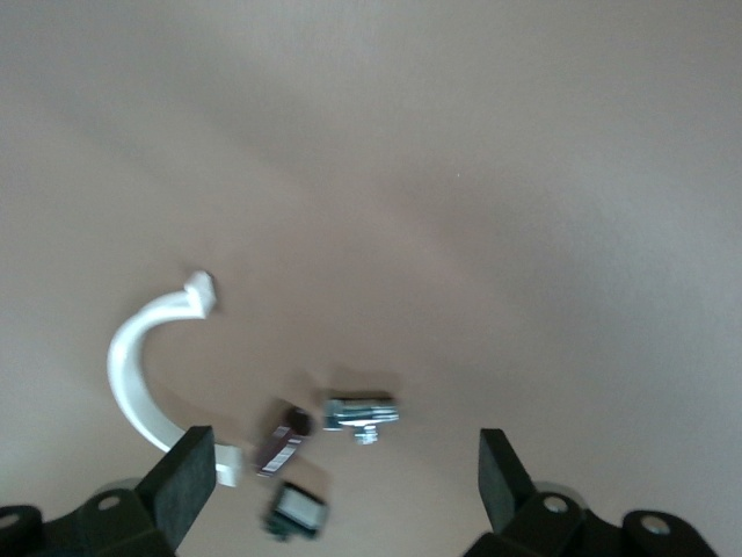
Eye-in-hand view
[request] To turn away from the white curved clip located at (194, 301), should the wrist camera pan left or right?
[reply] right
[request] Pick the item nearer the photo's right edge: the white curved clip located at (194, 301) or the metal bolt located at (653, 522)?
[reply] the metal bolt
